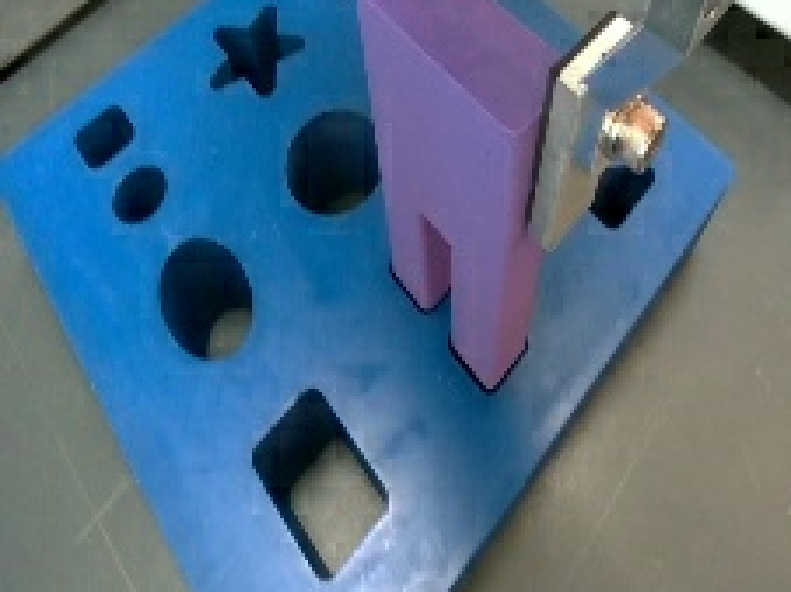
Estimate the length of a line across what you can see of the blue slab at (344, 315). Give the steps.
Real span ≈ 23.7 cm
Opposite edges: (61, 116), (544, 457)
Apparent span = √((544 - 61)² + (457 - 116)²) = 591 px
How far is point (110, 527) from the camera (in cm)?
22.6
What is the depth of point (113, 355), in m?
0.202
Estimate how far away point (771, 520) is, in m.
0.221
